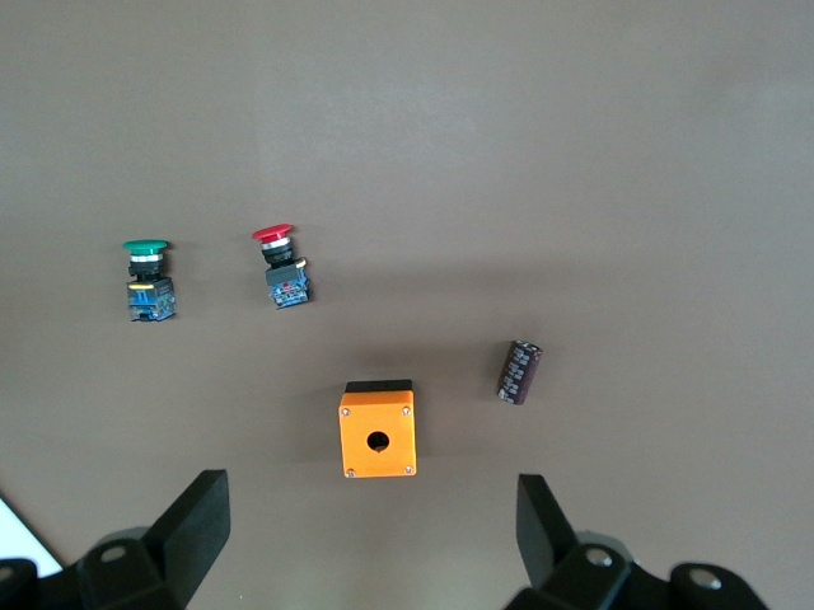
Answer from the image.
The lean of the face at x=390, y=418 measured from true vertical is 84 degrees.
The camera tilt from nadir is 14 degrees.
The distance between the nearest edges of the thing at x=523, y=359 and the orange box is 90mm.
